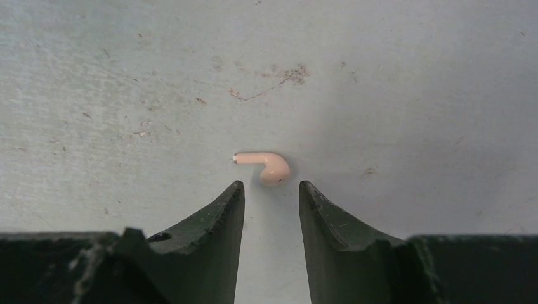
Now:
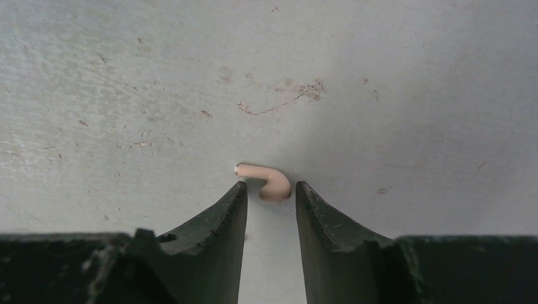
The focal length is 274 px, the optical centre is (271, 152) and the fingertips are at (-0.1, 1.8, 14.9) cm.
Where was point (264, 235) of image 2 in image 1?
[261, 223]
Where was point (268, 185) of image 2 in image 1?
[263, 168]
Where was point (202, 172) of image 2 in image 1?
[198, 159]
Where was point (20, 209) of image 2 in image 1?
[23, 206]
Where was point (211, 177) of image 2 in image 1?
[207, 164]
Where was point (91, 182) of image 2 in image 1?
[92, 175]
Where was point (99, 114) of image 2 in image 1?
[102, 106]
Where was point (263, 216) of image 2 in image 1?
[259, 203]
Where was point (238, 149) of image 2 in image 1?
[231, 135]
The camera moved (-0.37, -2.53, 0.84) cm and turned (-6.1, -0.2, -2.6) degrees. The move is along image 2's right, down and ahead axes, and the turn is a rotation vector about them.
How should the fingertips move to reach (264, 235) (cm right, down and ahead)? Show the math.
Match in image 1: (261, 223)
Lens distortion: small
Without the rotation = (261, 223) rotated by (6.1, 0.2, 2.6) degrees = (260, 192)
Parallax in y = 192 - 235 = -43 px
Pixels from centre = 192 - 152 = 40 px
Depth = (focal length * move down - pixels from centre * move ahead) / parallax = (274 * (-2.53) - 40 * 0.84) / (-43) = (-693.22 - 33.6) / (-43) = -726.82 / (-43) = 16.9 cm
Right of the camera = (x - centre x) * depth / focal length = (264 - 271) * 16.9 / 274 = -0.4 cm
Down from the camera = (y - centre y) * depth / focal length = (235 - 152) * 16.9 / 274 = 5.1 cm
From the fingertips = (right, down, depth) - fingertips = (-0.4, 5.1, 16.9) - (-0.1, 1.8, 14.9) = (-0.3, 3.3, 2.0) cm
If I closed now, would that point be between the fingertips? no
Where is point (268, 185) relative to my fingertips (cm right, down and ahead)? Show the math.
Match in image 1: (263, 168)
Lens distortion: small
Without the rotation = (263, 168) rotated by (6.1, 0.2, 2.6) degrees = (264, 138)
Parallax in y = 138 - 185 = -47 px
Pixels from centre = 138 - 152 = -14 px
Depth = (focal length * move down - pixels from centre * move ahead) / parallax = (274 * (-2.53) - (-14) * 0.84) / (-47) = (-693.22 - (-11.76)) / (-47) = -681.46 / (-47) = 14.5 cm
Right of the camera = (x - centre x) * depth / focal length = (268 - 271) * 14.5 / 274 = -0.2 cm
Down from the camera = (y - centre y) * depth / focal length = (185 - 152) * 14.5 / 274 = 1.7 cm
From the fingertips = (right, down, depth) - fingertips = (-0.2, 1.7, 14.5) - (-0.1, 1.8, 14.9) = (-0.1, -0.1, -0.4) cm
If I closed now, would that point be between the fingertips? yes
